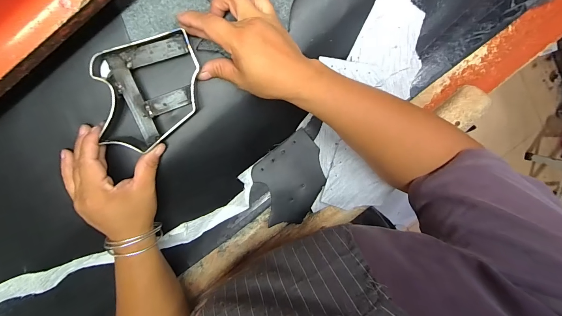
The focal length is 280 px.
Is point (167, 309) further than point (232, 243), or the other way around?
point (232, 243)

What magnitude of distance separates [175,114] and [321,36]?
8.03 inches

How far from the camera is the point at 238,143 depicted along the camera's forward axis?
0.380 m

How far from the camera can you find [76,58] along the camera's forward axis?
0.310 m

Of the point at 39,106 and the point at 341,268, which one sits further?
the point at 39,106

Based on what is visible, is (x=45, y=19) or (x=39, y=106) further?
(x=39, y=106)

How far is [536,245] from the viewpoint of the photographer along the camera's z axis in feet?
0.658

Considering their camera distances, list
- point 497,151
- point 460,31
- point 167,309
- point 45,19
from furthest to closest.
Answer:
point 497,151, point 460,31, point 167,309, point 45,19

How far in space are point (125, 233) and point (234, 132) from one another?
0.177 metres

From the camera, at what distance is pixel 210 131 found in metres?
0.361

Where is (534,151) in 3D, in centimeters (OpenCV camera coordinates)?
(148.3, -3.6, 163.6)

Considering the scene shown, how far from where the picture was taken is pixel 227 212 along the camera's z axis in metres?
0.405

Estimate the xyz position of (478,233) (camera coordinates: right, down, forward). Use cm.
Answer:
(16.5, 6.3, 23.3)

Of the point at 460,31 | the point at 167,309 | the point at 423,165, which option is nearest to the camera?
the point at 423,165

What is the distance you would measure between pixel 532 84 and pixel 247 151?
1.889 metres

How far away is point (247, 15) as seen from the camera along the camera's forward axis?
29.7 centimetres

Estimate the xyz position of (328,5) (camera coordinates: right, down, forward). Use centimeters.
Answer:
(5.7, -18.2, 33.5)

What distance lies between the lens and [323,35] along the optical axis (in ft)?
1.135

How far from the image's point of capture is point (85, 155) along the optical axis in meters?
0.290

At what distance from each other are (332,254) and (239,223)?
0.184m

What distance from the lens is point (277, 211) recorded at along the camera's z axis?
40.5 cm

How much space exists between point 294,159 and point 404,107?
0.158m

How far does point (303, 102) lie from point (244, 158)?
0.131 meters
